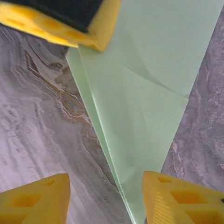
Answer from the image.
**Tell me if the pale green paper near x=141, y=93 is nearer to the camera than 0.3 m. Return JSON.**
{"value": true}

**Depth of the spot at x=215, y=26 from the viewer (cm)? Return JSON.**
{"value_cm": 14.7}

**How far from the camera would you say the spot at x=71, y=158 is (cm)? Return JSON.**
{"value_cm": 12.7}

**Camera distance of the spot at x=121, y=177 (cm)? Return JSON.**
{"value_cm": 12.6}

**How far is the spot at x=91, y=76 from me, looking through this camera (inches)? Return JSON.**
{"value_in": 5.4}

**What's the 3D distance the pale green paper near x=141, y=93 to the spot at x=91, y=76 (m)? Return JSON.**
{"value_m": 0.039}

